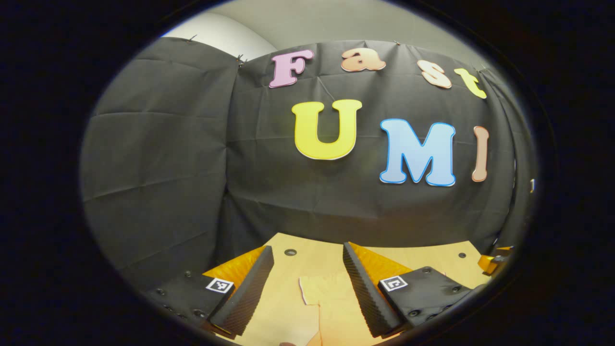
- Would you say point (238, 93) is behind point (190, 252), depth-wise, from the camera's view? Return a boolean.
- True
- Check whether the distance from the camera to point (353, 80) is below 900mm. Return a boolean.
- True
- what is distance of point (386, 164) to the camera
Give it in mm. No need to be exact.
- 613mm.
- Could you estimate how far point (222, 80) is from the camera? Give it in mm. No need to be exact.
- 722mm.
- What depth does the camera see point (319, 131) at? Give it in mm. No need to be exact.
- 713mm.
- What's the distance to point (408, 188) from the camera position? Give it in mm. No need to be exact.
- 582mm.
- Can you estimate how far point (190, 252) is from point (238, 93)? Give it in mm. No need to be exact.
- 1217mm.
